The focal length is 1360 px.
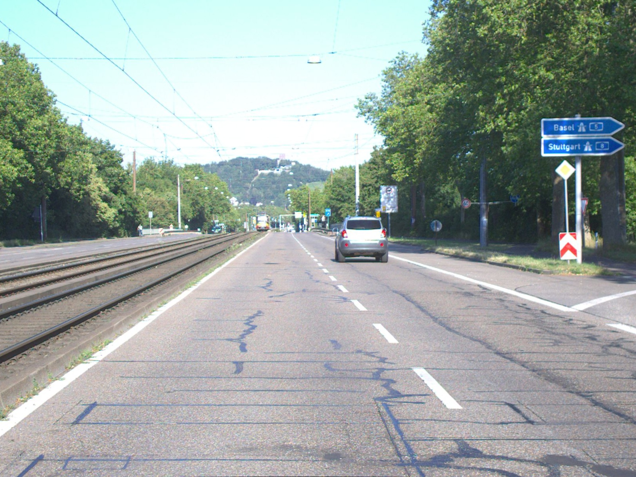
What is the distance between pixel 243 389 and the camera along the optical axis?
483 inches

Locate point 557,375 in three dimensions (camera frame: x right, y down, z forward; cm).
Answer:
(239, 135, 1365)

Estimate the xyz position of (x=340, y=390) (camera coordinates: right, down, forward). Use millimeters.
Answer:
(202, 1367, 12357)

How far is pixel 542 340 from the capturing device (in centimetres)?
1764

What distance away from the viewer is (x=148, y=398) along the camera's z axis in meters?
11.6

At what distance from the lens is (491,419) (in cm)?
1063

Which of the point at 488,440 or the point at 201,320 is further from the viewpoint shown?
the point at 201,320

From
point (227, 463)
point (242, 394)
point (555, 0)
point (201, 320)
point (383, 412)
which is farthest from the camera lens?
point (555, 0)

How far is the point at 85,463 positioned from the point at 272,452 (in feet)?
4.01

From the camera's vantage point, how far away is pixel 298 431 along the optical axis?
9.88m

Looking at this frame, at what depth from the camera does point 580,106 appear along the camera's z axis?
49661 mm

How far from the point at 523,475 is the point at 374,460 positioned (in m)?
0.97

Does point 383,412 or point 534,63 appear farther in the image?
point 534,63

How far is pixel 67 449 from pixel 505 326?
1169 centimetres

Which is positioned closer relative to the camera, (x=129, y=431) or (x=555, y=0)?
(x=129, y=431)

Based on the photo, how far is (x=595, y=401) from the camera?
11.6 meters

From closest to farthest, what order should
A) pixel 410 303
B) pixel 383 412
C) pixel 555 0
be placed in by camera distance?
pixel 383 412 → pixel 410 303 → pixel 555 0

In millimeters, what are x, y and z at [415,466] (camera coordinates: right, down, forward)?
(613, 1427, 8610)

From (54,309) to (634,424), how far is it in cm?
1719

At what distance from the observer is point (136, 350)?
16.0 metres

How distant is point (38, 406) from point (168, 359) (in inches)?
156

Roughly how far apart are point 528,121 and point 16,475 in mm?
47027

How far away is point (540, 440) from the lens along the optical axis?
9569mm
